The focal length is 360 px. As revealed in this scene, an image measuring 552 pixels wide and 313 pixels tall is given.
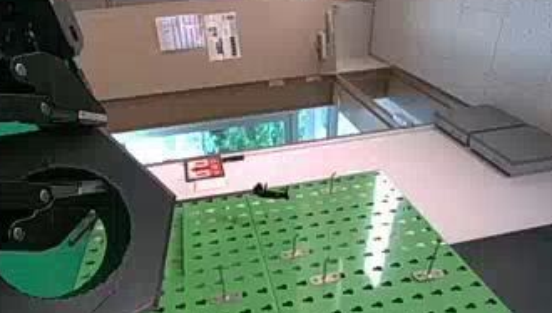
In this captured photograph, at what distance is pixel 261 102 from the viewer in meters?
2.67

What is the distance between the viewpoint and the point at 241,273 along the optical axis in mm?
929

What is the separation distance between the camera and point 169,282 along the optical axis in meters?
0.91

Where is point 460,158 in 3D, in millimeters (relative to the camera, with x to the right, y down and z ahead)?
(766, 7, 1553)

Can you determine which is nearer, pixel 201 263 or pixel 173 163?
pixel 201 263

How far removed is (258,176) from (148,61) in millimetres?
1340

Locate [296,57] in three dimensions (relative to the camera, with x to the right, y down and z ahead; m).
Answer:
(0.144, -0.704, 2.584)

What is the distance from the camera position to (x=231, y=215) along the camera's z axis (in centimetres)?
113.7

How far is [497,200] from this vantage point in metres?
1.30

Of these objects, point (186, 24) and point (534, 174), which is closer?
point (534, 174)

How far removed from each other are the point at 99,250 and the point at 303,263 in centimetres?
58.2

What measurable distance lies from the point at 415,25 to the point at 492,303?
1983 mm

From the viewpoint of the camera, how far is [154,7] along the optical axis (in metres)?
2.22

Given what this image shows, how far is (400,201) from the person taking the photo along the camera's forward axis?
1.17 metres

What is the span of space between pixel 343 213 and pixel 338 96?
1.79 meters

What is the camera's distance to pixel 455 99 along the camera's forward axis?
212.1cm

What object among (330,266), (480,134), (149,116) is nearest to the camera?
(330,266)

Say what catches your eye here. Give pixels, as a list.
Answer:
- nut [149, 220]
